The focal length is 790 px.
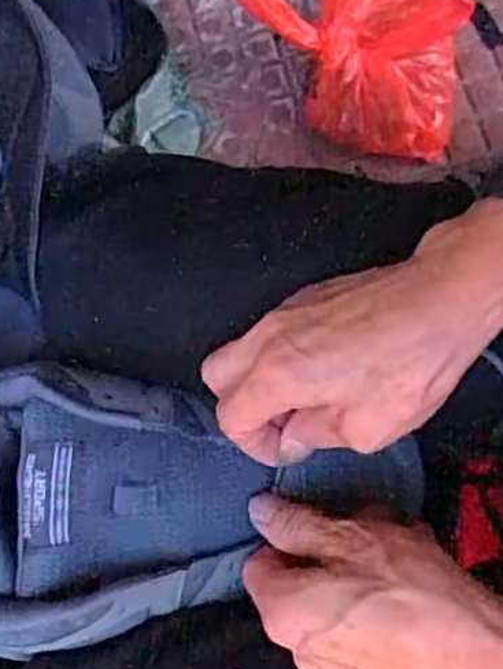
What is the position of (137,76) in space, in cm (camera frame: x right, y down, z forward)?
(-11.8, -26.7, 80.6)

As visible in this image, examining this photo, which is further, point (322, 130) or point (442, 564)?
point (322, 130)

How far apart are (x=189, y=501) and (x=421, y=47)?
0.582 metres

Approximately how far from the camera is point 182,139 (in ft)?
2.633

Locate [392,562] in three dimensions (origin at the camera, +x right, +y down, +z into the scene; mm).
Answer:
(51, 82, 293)

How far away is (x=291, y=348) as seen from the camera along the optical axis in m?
0.303

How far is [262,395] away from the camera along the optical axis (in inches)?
12.19

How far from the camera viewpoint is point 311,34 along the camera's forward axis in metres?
0.761

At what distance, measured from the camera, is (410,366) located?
0.960 ft

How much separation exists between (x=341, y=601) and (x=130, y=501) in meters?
0.098

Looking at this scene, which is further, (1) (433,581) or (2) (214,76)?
(2) (214,76)

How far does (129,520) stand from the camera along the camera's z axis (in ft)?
1.103

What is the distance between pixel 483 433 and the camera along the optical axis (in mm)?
372

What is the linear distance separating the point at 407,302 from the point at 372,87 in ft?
1.753

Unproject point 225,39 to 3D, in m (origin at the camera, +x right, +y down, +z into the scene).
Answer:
(-0.029, -0.324, 0.861)

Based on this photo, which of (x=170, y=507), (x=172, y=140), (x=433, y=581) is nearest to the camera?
(x=433, y=581)

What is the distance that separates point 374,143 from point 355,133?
21 millimetres

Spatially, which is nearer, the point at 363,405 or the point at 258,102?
the point at 363,405

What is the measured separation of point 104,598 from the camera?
0.311 meters

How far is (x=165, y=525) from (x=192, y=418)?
48 millimetres

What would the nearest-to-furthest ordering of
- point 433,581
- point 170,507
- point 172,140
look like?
point 433,581 → point 170,507 → point 172,140

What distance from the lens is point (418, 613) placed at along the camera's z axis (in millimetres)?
280

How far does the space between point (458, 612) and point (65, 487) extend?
159mm
